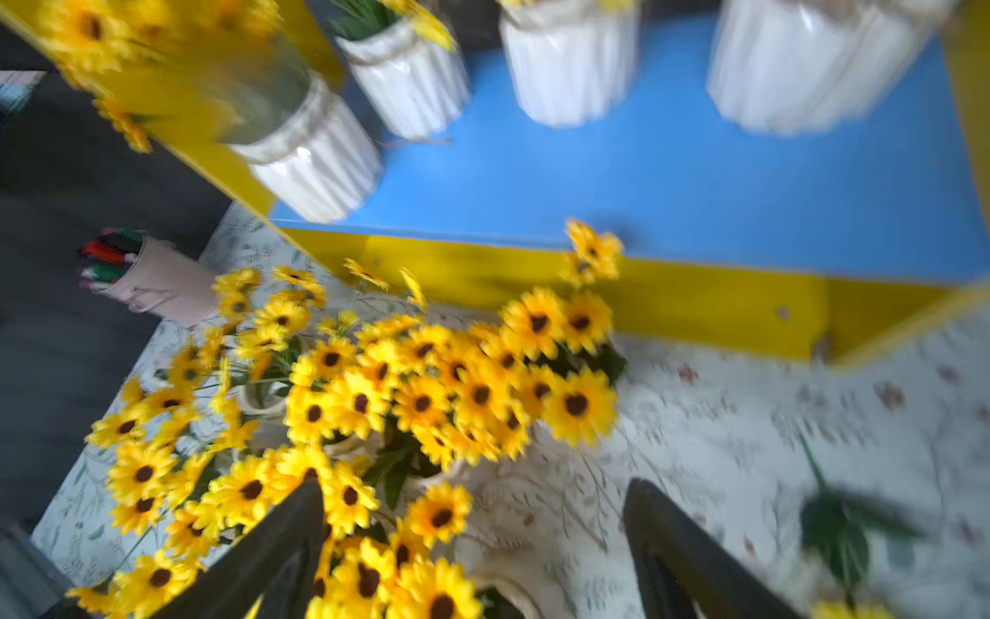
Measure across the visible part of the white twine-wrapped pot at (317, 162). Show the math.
Physical size ≈ 8.8 cm
Edge pixels: (275, 193), (357, 121)
Apparent size = √((357 - 275)² + (193 - 121)²) = 109 px
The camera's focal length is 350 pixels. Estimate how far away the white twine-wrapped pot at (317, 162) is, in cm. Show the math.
Distance = focal length × physical size / apparent size = 350 × 8.8 / 109 = 28.3 cm
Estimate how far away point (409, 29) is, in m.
0.263
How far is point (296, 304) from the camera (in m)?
0.340
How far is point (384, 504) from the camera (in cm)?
24.7
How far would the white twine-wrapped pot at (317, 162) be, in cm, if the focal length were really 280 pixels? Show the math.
Distance = focal length × physical size / apparent size = 280 × 8.8 / 109 = 22.6 cm
